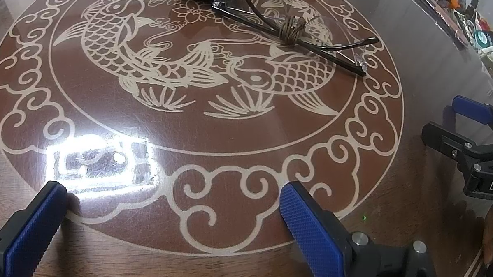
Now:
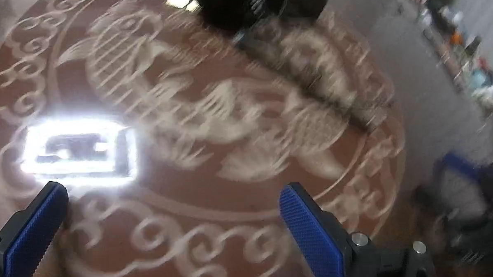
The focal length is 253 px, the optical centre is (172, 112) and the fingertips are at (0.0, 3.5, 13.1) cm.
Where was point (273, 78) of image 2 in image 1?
[253, 35]
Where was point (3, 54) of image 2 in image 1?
[5, 46]
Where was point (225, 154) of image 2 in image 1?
[209, 98]
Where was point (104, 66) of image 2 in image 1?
[94, 41]
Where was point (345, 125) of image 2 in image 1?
[333, 71]
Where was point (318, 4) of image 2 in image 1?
out of view
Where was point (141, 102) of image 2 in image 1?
[126, 65]
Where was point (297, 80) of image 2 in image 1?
[278, 35]
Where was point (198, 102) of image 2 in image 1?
[179, 59]
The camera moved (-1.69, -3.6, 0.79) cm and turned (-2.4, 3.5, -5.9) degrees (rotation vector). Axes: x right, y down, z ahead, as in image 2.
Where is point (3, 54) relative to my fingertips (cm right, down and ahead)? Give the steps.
Match in image 1: (5, 46)
Lens distortion: too large to triangulate
Estimated depth ≈ 16.3 cm
Right of the camera ≈ -13.3 cm
Down from the camera ≈ -4.6 cm
Offset = (right, down, depth) − fingertips = (-13.3, -4.6, 16.3) − (0.0, 3.5, 13.1) = (-13.3, -8.1, 3.2) cm
Would the fingertips close on that exact spot? no
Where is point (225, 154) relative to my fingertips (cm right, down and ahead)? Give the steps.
Match in image 1: (209, 98)
Lens distortion: small
With the camera's turn undone = (209, 98) rotated by (2.4, -3.5, 5.9) degrees = (195, 91)
Disparity in y = 91 − 154 = -63 px
Pixels from centre = 91 − 112 = -21 px
Depth = (focal length × move down − pixels from centre × move ahead) ÷ disparity = (253 × (-3.6) − (-21) × 0.79) ÷ (-63) = (-910.8 − (-16.59)) ÷ (-63) = -894.21 ÷ (-63) = 14.2 cm
Right of the camera = (x − centre x) × depth ÷ focal length = (225 − 172) × 14.2 ÷ 253 = 3.0 cm
Down from the camera = (y − centre y) × depth ÷ focal length = (154 − 112) × 14.2 ÷ 253 = 2.4 cm
Offset = (right, down, depth) − fingertips = (3.0, 2.4, 14.2) − (0.0, 3.5, 13.1) = (3.0, -1.1, 1.1) cm
Would the fingertips close on that exact spot? maybe
